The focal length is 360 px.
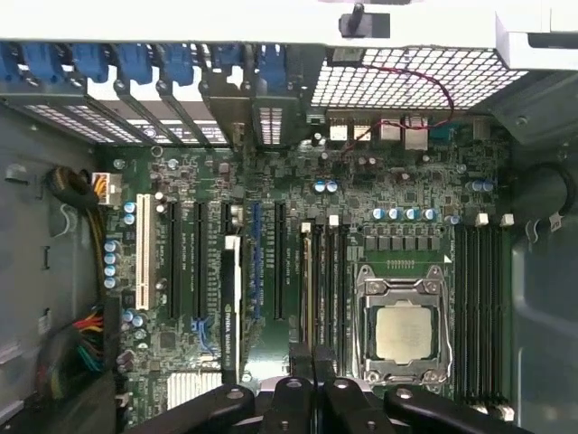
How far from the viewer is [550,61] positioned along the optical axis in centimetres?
15.1

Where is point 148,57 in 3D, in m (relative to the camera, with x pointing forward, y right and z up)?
(0.161, -0.063, 0.075)

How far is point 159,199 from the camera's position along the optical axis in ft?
0.882

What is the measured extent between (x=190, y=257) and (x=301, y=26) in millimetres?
195

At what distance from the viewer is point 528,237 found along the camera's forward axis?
0.884 ft

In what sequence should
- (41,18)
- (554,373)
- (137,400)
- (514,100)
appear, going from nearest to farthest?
(41,18) → (514,100) → (554,373) → (137,400)

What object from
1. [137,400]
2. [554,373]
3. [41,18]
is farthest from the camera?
[137,400]

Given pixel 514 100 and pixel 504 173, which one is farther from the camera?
pixel 504 173

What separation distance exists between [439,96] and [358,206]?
98mm

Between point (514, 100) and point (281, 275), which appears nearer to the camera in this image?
point (514, 100)

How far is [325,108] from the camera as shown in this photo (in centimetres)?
24.7

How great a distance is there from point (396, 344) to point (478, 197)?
134 millimetres

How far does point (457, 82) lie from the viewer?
20.1cm

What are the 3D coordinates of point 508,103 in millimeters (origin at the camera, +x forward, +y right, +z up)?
(223, 140, 75)

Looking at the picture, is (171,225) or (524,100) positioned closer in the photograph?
(524,100)

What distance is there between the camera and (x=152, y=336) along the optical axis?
276 mm

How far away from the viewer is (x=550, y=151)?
0.242 m

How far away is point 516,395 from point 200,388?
0.246m

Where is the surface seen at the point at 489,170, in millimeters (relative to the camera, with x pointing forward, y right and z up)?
(288, 164, 42)

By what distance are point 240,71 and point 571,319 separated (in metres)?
0.254

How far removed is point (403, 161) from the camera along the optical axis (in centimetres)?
28.5

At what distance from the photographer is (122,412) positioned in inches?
10.62

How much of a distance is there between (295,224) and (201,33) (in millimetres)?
170
